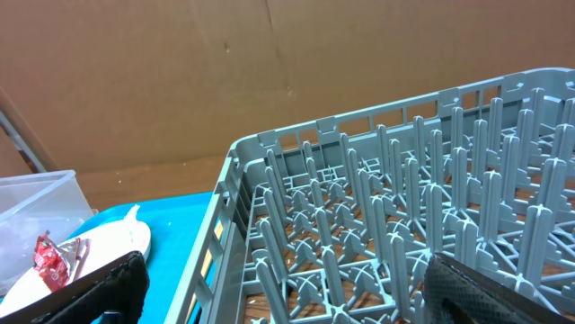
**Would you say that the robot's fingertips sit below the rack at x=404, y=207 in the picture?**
yes

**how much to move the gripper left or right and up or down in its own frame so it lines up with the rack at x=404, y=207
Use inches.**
right by 5.7, down by 5.0

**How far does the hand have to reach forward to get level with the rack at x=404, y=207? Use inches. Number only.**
9.0

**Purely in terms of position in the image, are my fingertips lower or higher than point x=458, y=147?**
lower

